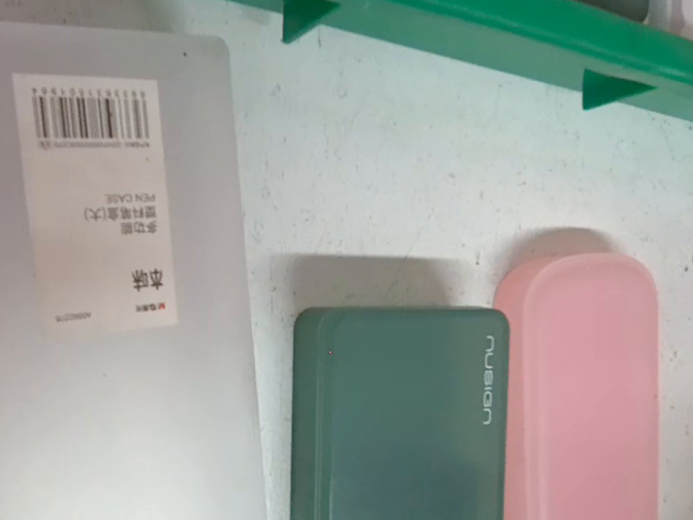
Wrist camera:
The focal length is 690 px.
depth reading for the surface at (535,454): 24.8 centimeters
proximity winner the surface at (190,346) vs the surface at (314,160): the surface at (190,346)
the surface at (545,9) camera range: 18.4 centimeters
camera depth of the surface at (487,254): 25.6 centimeters
depth reading for the surface at (110,449): 15.9 centimeters
the surface at (110,449) → the surface at (545,9) length: 14.9 centimeters
the surface at (458,515) camera depth: 21.9 centimeters
